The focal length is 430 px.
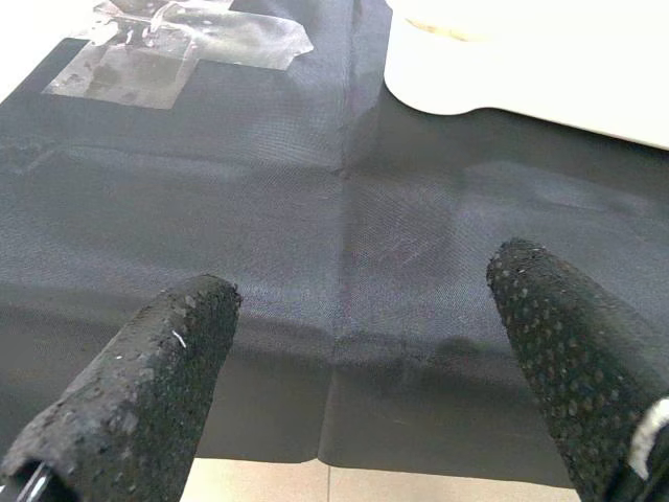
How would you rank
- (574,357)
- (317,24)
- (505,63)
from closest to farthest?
(574,357)
(505,63)
(317,24)

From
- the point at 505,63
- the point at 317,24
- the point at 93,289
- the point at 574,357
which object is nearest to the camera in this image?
the point at 574,357

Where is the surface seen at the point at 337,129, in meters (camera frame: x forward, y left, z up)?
(0.199, 0.005, 0.059)

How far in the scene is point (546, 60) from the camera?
0.191m

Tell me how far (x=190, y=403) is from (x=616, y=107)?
8.46 inches

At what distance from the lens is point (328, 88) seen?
21.7 centimetres

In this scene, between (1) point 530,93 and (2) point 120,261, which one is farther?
(1) point 530,93

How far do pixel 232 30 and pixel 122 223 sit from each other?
0.465ft

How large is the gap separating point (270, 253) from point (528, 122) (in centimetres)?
14.7

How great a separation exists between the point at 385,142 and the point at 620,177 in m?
0.111

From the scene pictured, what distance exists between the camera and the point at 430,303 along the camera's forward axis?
0.155 m

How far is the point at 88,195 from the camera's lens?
0.530ft

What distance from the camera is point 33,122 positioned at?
0.178 m

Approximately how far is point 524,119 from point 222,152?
14.8cm

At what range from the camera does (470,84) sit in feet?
0.651

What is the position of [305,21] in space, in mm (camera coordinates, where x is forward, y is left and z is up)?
(251, 26, 139)

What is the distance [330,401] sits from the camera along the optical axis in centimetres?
15.1

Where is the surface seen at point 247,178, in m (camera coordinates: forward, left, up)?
(0.176, 0.042, 0.032)

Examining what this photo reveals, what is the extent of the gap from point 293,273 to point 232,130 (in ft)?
0.263

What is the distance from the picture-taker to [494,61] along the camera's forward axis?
19.3 cm

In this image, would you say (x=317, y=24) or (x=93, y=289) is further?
(x=317, y=24)

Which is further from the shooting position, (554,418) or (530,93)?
(530,93)

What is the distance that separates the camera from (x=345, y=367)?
0.147 metres
